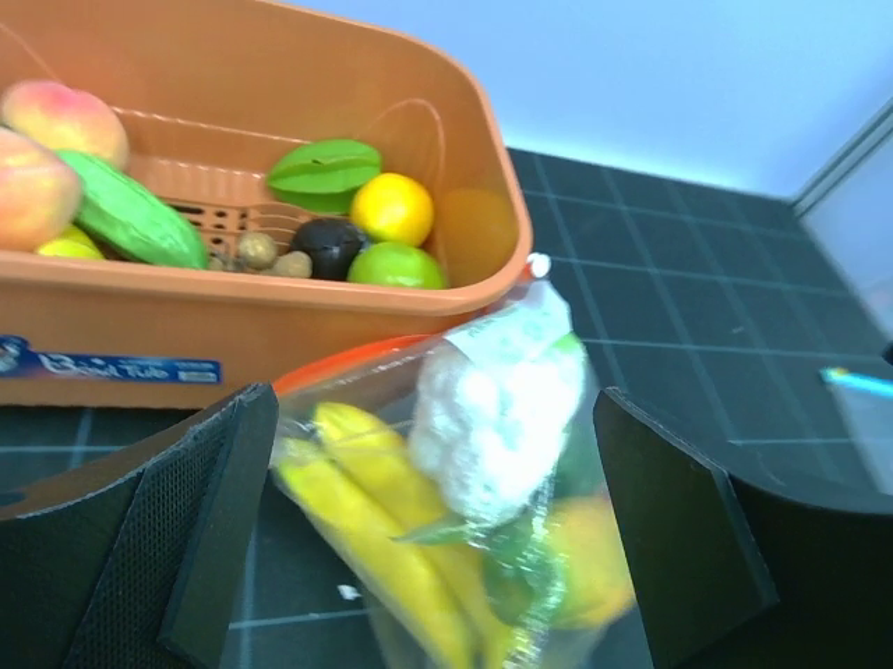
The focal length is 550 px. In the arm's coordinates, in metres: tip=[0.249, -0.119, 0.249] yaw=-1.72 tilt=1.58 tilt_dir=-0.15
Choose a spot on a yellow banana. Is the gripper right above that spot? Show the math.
Yellow banana: pixel (366, 519)
Where the gripper would land: (314, 615)
Offset right in the picture ≈ 0.009 m
Offset up in the picture ≈ 0.024 m
Picture right, in the arm's axes = (cos(yaw), sin(yaw)) = (cos(-1.72), sin(-1.72)) = (-0.149, -0.989)
Picture up, in the arm's axes = (-sin(yaw), cos(yaw)) = (0.989, -0.149)
Move = offset right × picture right + offset up × picture up = 0.009 × (-0.149, -0.989) + 0.024 × (0.989, -0.149) = (0.022, -0.012) m
New position = tip + move = (0.249, -0.119) + (0.022, -0.012) = (0.271, -0.131) m
Distance to move = √(0.022² + (-0.012)²) = 0.025 m
Lined up (within 0.02 m)? 0.025 ≥ 0.02, so no
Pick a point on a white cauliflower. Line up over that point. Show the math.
White cauliflower: pixel (498, 404)
Where the gripper would land: (314, 615)
Offset right in the picture ≈ 0.052 m
Offset up in the picture ≈ 0.055 m
Picture right, in the arm's axes = (cos(yaw), sin(yaw)) = (cos(-1.72), sin(-1.72)) = (-0.149, -0.989)
Picture up, in the arm's axes = (-sin(yaw), cos(yaw)) = (0.989, -0.149)
Move = offset right × picture right + offset up × picture up = 0.052 × (-0.149, -0.989) + 0.055 × (0.989, -0.149) = (0.047, -0.060) m
New position = tip + move = (0.249, -0.119) + (0.047, -0.060) = (0.296, -0.179) m
Distance to move = √(0.047² + (-0.060)²) = 0.076 m
Lined up already (within 0.02 m)? 0.076 ≥ 0.02, so no
